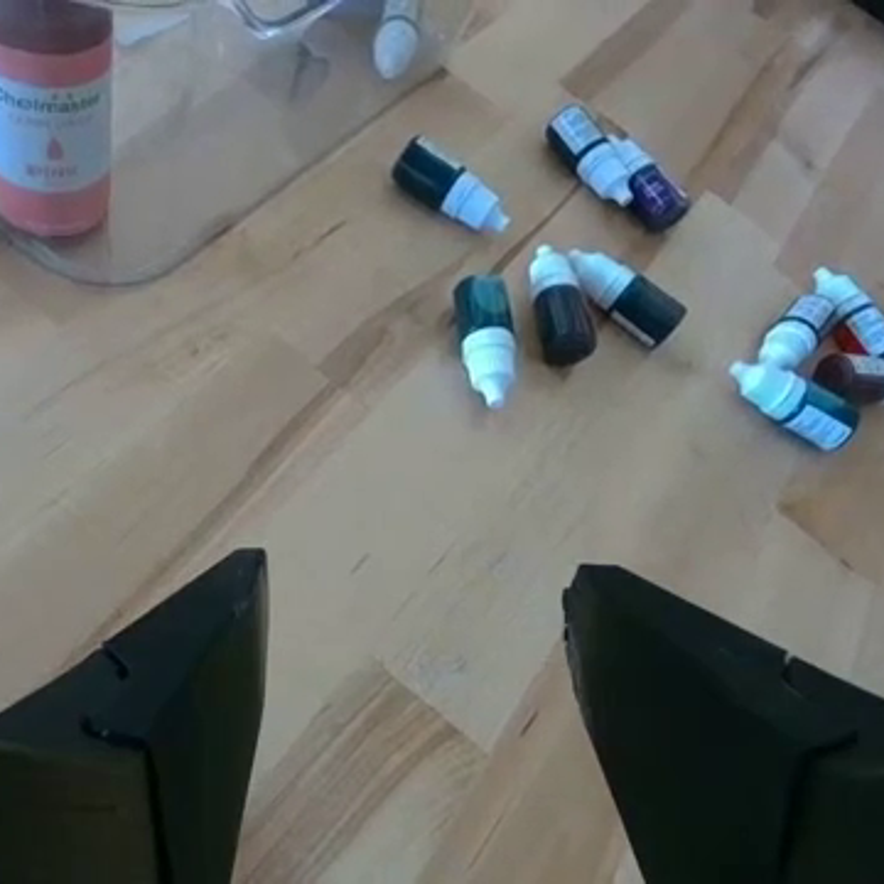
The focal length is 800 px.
<question>How much space is there between your fingertips and the dark bottle at (568, 330)? Answer in a sentence.</question>
<answer>Measured from the fingertips, the dark bottle at (568, 330) is 19.0 cm away.</answer>
<question>Camera frame question: should the TCP go up or down to point at the pink-labelled bottle at (38, 38)? Answer in a sentence.</question>
<answer>Aiming the end effector at the pink-labelled bottle at (38, 38) requires, in the camera image, a move up.</answer>
<question>Does the end effector have to travel left to line up with the pink-labelled bottle at (38, 38)? (Y/N)</question>
<answer>Y</answer>
<question>distance from camera to the pink-labelled bottle at (38, 38)? Answer in a sentence.</question>
<answer>The camera sees the pink-labelled bottle at (38, 38) at a depth of 19.4 cm.</answer>
